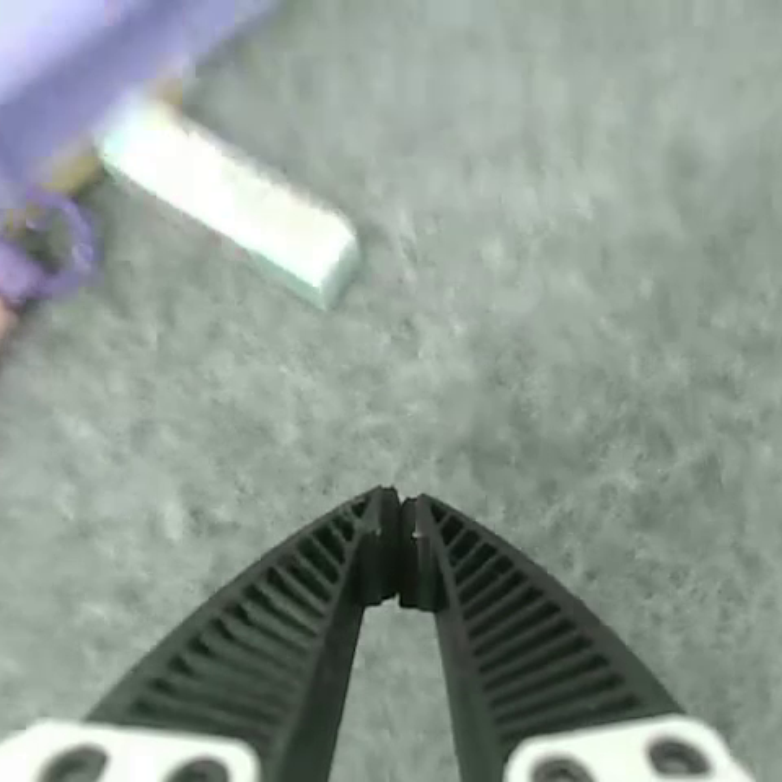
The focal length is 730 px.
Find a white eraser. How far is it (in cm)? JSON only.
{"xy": [147, 145], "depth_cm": 16.5}
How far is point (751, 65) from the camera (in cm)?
19.0
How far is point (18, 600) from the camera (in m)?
0.16
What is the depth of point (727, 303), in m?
0.18
